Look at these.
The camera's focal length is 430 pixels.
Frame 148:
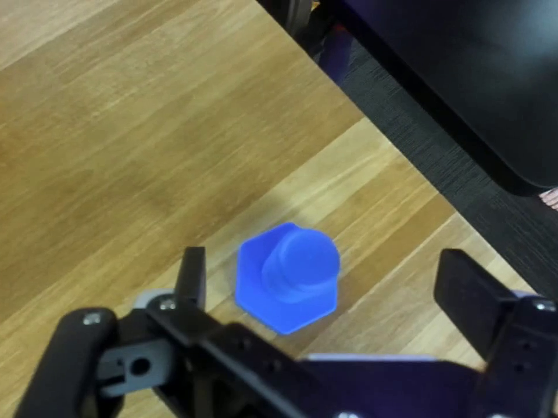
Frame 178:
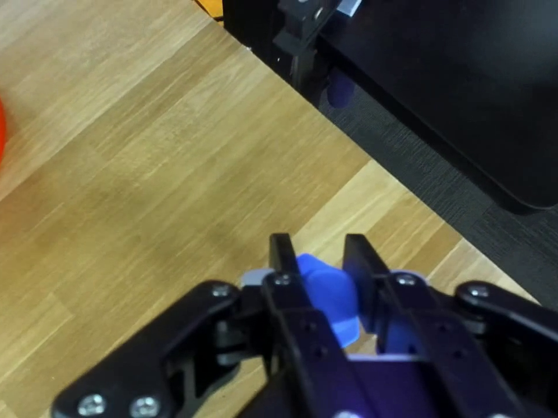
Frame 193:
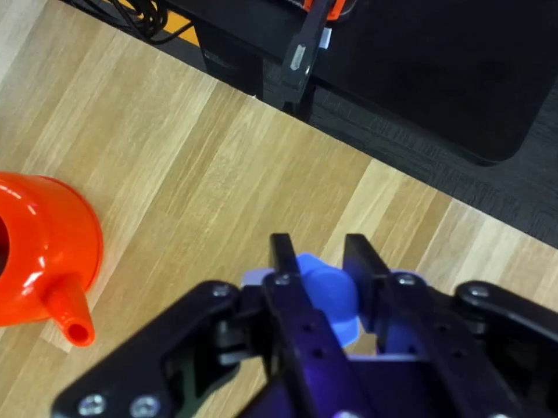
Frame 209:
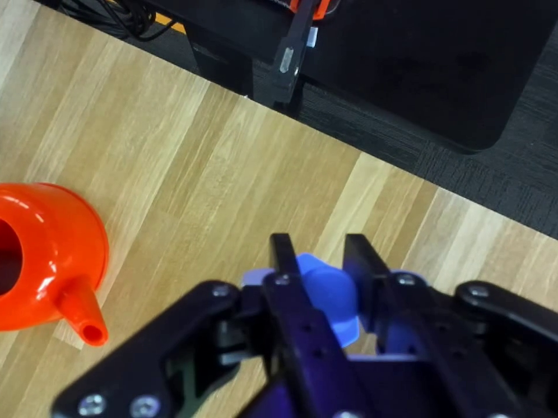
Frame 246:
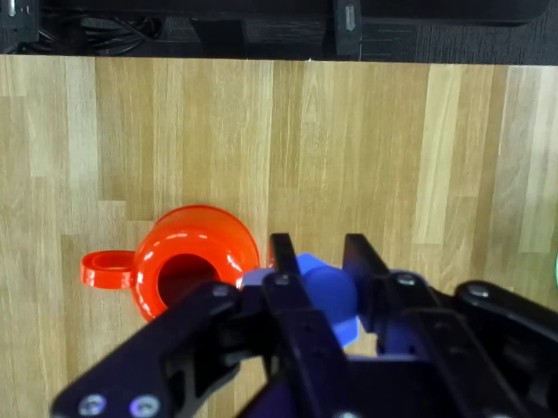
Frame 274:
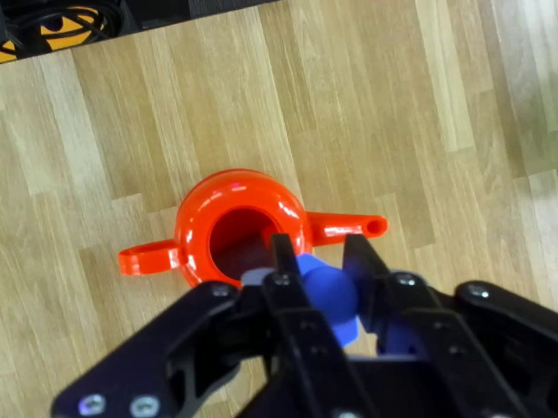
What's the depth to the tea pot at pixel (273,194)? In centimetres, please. about 30.5 cm
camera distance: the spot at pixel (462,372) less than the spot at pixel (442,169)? yes
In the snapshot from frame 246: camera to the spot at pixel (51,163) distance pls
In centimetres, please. about 39.4 cm
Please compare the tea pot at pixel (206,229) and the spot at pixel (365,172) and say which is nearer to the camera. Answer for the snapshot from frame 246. the tea pot at pixel (206,229)
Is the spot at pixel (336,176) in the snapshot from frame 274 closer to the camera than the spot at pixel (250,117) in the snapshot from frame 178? no
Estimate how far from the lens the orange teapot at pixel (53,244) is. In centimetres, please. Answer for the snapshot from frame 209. about 27.0 cm
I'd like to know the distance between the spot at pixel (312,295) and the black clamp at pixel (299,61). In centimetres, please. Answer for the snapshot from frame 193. about 19.6 cm
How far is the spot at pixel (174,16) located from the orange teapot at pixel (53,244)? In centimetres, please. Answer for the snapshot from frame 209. about 21.3 cm
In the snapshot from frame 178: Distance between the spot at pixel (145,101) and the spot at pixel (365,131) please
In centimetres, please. about 92.8 cm
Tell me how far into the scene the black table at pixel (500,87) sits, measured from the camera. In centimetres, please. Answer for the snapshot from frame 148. about 24.2 cm
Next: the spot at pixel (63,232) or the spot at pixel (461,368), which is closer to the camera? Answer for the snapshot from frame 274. the spot at pixel (461,368)
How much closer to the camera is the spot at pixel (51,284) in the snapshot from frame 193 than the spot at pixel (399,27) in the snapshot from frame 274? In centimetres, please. 12.9 cm
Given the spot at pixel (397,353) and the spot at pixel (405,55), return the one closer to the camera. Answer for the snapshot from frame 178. the spot at pixel (397,353)
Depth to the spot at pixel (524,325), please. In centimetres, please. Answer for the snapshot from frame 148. about 10.3 cm
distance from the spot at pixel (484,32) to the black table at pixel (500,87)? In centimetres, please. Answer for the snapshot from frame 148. about 3.5 cm
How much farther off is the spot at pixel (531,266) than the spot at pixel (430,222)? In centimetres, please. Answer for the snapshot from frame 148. about 86.2 cm
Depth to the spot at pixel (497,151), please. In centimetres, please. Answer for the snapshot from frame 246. about 40.5 cm
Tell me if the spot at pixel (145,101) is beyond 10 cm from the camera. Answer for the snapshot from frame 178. yes
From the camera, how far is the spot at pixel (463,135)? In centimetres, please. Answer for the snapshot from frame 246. about 40.3 cm
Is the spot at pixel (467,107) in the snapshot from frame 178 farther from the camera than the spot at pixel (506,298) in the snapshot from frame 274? yes
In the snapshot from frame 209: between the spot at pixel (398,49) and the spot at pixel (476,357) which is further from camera the spot at pixel (398,49)
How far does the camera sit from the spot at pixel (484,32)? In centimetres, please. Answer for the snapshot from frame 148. about 25.1 cm
